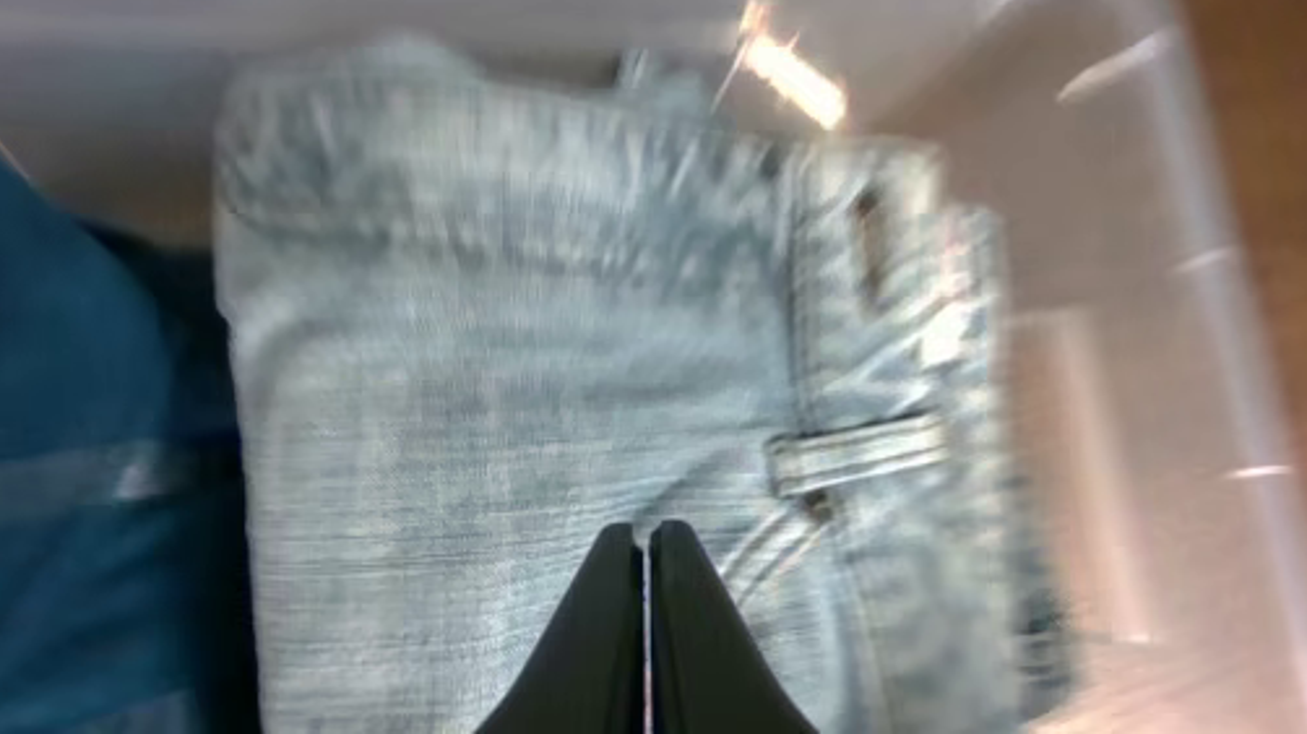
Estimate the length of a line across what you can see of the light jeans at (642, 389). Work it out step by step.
Physical size ≈ 18.1 cm
Opposite edges: (240, 389), (995, 389)
Size in pixels = 995 − 240 = 755 px
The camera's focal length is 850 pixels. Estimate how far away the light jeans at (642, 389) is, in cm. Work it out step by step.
Depth = focal length × physical size ÷ size in pixels = 850 × 18.1 ÷ 755 = 20.4 cm
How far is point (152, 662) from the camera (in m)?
0.189
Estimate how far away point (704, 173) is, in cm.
20.2
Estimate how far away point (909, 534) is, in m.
0.199
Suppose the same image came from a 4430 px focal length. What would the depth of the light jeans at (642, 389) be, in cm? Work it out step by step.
Depth = focal length × physical size ÷ size in pixels = 4430 × 18.1 ÷ 755 = 106.2 cm
